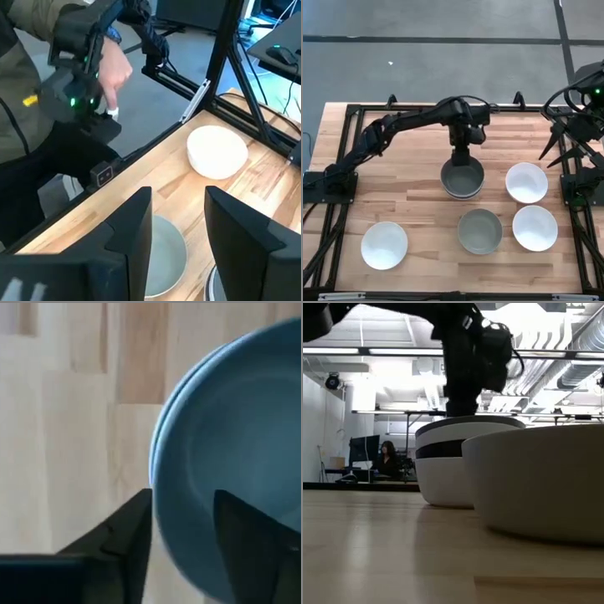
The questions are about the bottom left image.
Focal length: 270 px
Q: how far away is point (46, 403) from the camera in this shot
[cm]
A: 20.3
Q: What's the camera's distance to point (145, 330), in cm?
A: 20.0
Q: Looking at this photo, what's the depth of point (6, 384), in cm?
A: 19.7
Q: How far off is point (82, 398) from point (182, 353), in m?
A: 0.084
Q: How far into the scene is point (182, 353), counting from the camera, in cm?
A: 20.7
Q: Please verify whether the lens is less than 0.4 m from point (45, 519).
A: yes
